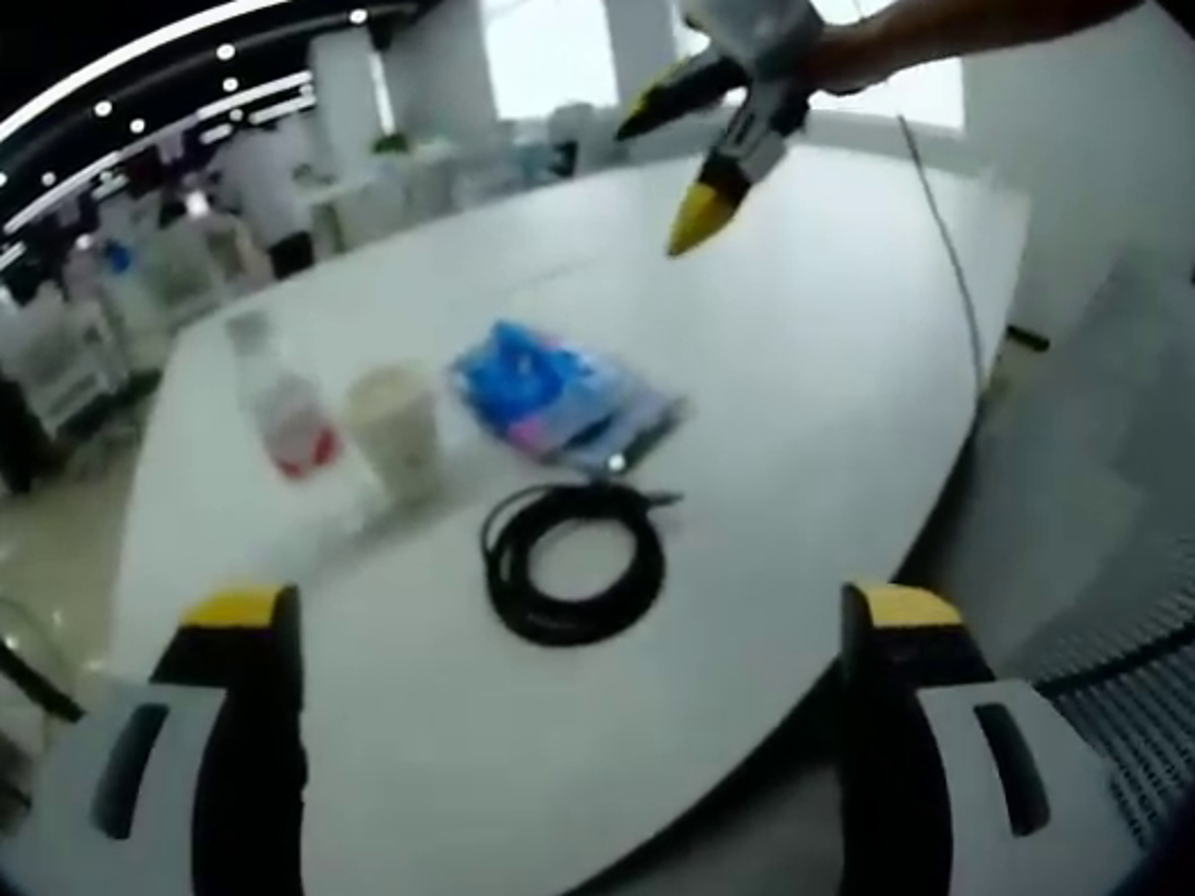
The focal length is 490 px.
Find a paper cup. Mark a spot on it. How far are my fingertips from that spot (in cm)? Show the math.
Where the fingertips would meet: pixel (555, 576), depth ≈ 12.4 cm
Paper cup: pixel (397, 432), depth ≈ 30.4 cm
Forward = object depth − fingertip depth = 30.4 − 12.4 = 18.0 cm
Right of the fingertips ≈ -10.7 cm
Down from the fingertips ≈ -2.3 cm
Straight-line distance = √(forward² + right² + down²) = √(18.0² + (-10.7)² + (-2.3)²) = 21.1 cm
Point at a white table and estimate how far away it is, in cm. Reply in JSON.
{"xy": [822, 359], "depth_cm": 41.5}
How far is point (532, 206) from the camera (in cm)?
110.4
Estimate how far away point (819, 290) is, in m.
0.539
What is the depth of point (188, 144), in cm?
202.3
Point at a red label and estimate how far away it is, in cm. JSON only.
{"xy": [322, 448], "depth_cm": 28.2}
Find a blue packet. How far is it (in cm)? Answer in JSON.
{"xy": [564, 397], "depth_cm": 35.1}
